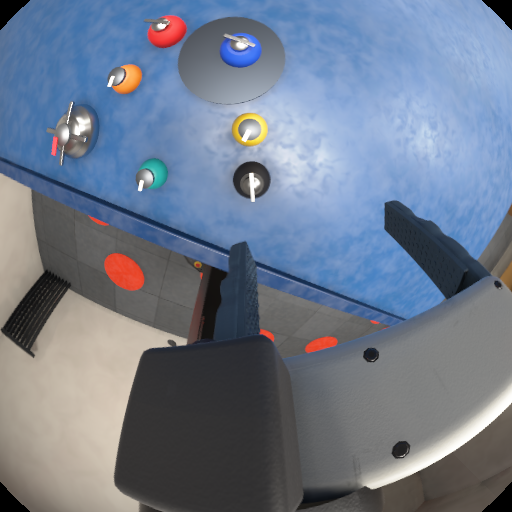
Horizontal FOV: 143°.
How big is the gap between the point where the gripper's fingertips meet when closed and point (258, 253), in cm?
37.0

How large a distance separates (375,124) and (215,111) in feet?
1.090

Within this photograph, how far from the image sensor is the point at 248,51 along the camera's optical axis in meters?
0.222

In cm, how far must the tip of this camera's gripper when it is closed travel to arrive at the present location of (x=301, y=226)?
35.4

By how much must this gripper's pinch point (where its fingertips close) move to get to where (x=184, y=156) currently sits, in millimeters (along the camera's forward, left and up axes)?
(228, 142, 199)

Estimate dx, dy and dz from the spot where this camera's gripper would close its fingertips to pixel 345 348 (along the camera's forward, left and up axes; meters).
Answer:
(-0.090, -0.026, -0.026)

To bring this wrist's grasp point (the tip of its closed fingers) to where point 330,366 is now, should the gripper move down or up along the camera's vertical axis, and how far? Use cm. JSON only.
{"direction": "down", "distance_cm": 2.9}

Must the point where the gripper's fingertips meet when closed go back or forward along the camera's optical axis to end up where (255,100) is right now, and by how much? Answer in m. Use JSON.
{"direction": "forward", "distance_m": 0.171}

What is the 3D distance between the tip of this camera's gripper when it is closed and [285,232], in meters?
0.350

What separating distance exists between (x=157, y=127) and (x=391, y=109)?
0.498 meters

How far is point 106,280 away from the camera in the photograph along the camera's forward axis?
5.565 feet

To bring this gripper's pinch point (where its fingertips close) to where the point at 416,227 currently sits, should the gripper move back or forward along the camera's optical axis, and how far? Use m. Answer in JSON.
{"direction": "back", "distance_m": 0.050}

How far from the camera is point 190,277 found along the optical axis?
5.544ft

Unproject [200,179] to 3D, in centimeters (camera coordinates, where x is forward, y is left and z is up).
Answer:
(39.5, 11.5, 15.8)

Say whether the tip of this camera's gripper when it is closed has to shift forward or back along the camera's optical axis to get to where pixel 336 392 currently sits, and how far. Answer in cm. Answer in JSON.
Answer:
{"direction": "back", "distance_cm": 9.9}

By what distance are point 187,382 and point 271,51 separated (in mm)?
449

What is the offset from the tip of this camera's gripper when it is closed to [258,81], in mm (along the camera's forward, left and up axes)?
(142, -7, 315)

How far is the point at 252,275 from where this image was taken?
0.387 feet

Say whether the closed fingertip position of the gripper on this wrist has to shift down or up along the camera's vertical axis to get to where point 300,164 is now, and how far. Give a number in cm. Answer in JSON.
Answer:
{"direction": "up", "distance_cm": 18.5}

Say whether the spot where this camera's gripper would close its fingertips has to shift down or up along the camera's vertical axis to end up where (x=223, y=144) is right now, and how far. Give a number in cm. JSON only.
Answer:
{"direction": "up", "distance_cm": 21.5}
